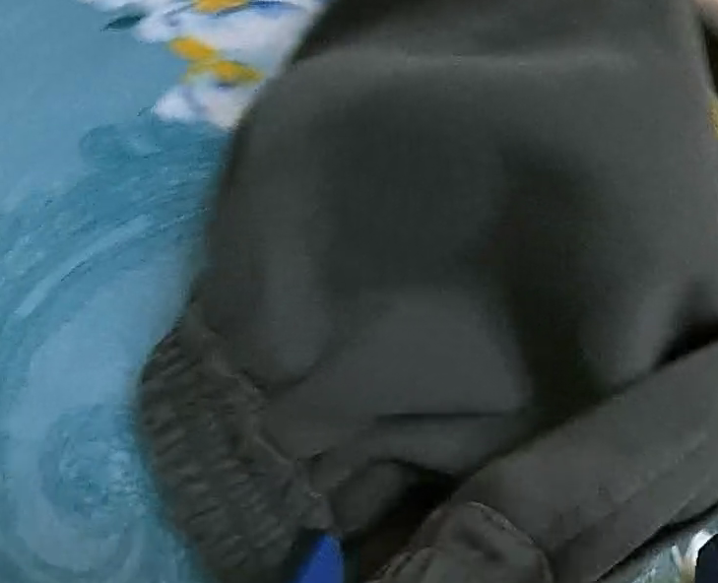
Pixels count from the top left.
**Question:** Point <437, 184> is less than 200 millimetres from camera, true?
**Answer:** Yes.

**Question:** Point <42, 178> or point <284, 281>: which one is farther away from the camera?
**Answer:** Point <42, 178>.

**Question:** Estimate the distance that separates point <650, 466> and point <284, 281>.
**Answer:** 106 millimetres.

**Question:** How big is the depth gap between point <31, 230> and point <479, 243>?
**Answer:** 49 millimetres.

